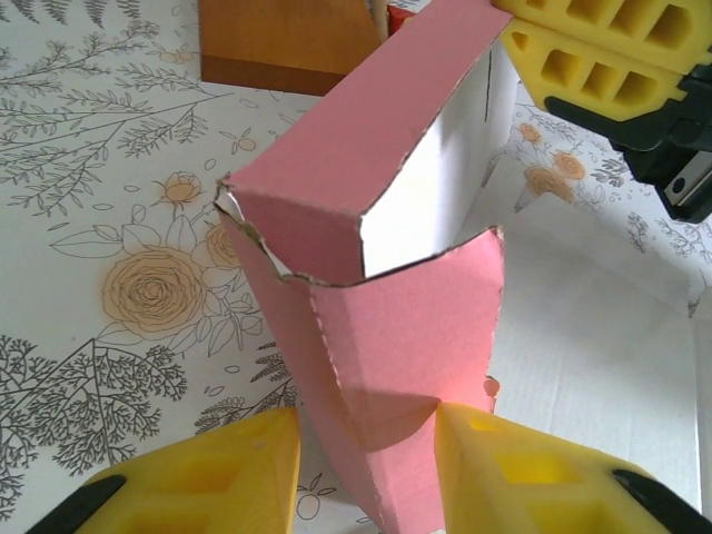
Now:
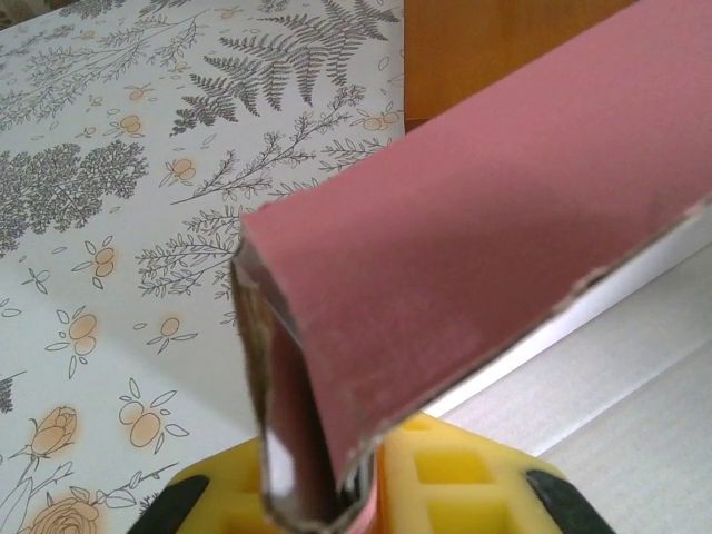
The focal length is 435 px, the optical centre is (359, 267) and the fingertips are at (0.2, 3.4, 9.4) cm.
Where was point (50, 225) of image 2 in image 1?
out of view
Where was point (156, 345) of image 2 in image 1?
out of view
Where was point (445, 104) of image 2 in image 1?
[236, 50]
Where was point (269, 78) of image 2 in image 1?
out of view
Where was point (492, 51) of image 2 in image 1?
[274, 22]
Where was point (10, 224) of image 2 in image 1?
out of view
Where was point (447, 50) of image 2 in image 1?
[237, 11]
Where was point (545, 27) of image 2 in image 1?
[313, 17]
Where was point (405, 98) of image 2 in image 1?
[201, 43]
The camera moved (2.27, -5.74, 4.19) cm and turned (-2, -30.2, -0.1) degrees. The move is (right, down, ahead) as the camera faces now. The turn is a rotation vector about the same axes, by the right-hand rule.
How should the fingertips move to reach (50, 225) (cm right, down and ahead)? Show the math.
Match in image 1: out of view, so can't triangulate
Depth ≈ 22.8 cm
Right of the camera ≈ -16.4 cm
Down from the camera ≈ -2.3 cm
Offset = (right, down, depth) − fingertips = (-16.4, -2.3, 22.8) − (0.2, 3.4, 9.4) = (-16.6, -5.7, 13.4) cm
Between the fingers? no
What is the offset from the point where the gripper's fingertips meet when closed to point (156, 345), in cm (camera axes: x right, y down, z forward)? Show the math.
Match in image 1: out of view, so can't triangulate
Depth ≈ 18.4 cm
Right of the camera = (x − centre x) × depth / focal length = (156 − 359) × 18.4 / 435 = -8.6 cm
Down from the camera = (y − centre y) × depth / focal length = (345 − 267) × 18.4 / 435 = 3.3 cm
Offset = (right, down, depth) − fingertips = (-8.6, 3.3, 18.4) − (0.2, 3.4, 9.4) = (-8.8, -0.1, 9.0) cm
Between the fingers? no
